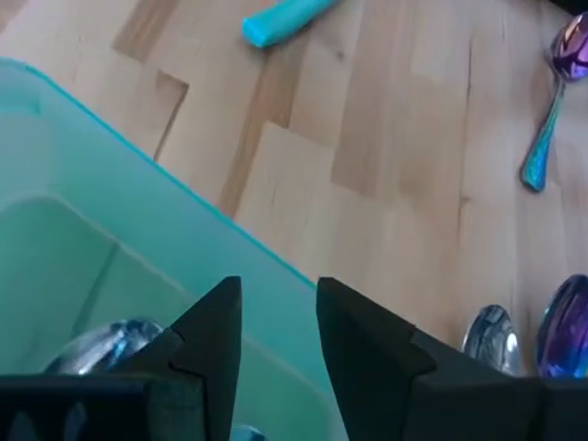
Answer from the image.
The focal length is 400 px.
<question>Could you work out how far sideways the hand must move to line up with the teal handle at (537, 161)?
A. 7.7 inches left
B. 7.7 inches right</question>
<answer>B</answer>
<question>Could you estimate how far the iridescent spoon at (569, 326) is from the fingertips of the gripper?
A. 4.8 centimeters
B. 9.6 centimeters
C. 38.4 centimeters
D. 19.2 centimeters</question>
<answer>D</answer>
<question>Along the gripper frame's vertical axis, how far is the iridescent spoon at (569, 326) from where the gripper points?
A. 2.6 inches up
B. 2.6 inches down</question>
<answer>B</answer>
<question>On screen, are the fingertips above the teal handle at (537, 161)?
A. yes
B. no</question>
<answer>B</answer>
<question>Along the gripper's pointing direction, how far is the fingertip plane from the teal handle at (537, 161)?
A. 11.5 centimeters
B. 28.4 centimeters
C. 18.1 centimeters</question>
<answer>C</answer>
